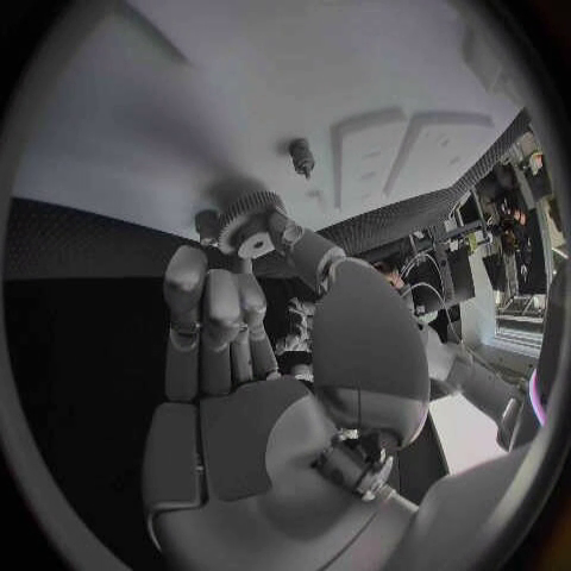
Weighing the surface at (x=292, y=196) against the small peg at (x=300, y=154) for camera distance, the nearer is the small peg at (x=300, y=154).
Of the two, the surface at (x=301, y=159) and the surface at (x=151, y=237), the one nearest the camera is the surface at (x=301, y=159).
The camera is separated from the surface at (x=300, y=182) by 12.9 centimeters.
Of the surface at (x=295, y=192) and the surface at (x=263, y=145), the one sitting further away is the surface at (x=295, y=192).
